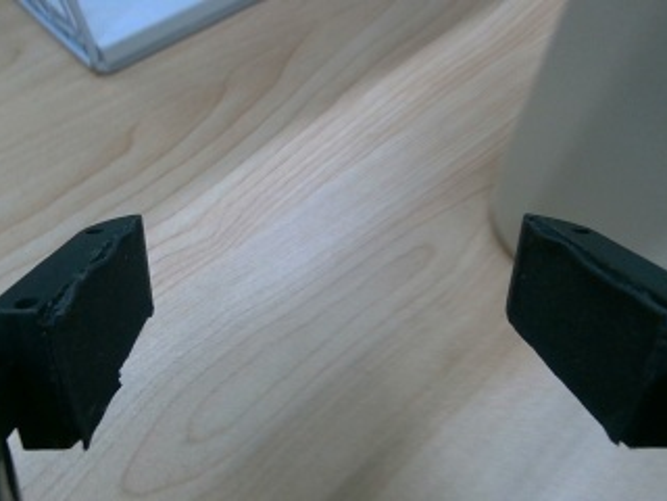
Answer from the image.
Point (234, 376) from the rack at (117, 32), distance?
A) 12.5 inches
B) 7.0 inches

B

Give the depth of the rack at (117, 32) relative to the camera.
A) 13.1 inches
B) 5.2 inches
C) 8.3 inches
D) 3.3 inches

C

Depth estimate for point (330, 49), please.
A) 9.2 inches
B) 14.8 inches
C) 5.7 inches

A

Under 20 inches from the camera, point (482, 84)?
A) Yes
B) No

A

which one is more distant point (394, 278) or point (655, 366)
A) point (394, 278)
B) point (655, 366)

A

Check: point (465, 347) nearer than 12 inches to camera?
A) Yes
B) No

A

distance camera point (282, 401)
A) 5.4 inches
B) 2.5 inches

A

